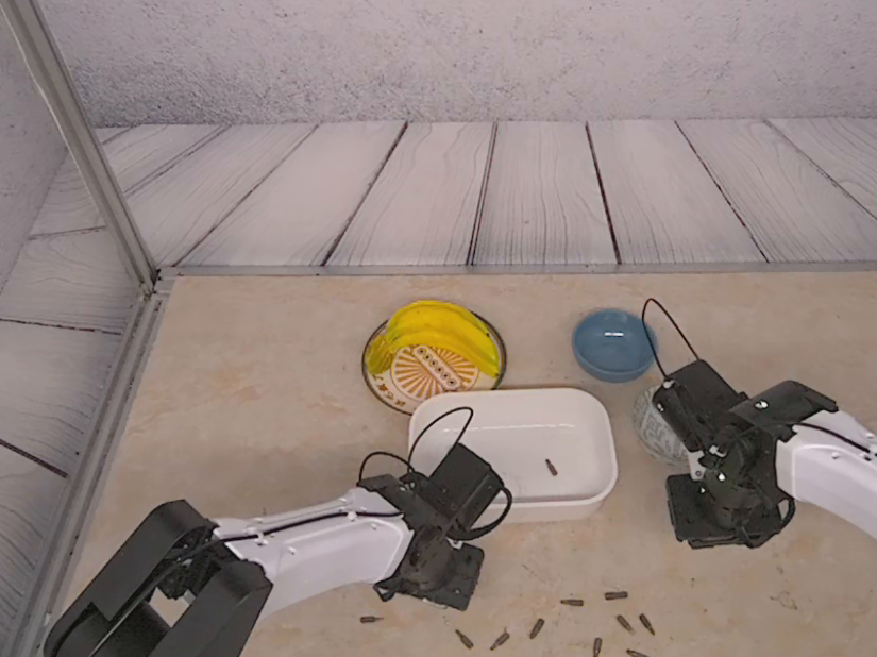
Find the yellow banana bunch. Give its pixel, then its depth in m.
(449, 323), 1.085 m
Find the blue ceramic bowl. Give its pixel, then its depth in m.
(612, 347), 1.120 m
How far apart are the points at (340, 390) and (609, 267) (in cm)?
46.8
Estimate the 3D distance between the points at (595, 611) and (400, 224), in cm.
61.6
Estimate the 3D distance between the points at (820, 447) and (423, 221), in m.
0.753
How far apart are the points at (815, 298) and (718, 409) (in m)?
0.600
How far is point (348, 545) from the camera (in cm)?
57.7
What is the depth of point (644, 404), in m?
1.021
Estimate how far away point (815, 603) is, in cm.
89.9
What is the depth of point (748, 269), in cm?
125.5
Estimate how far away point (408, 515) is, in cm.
65.7
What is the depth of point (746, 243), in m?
1.243
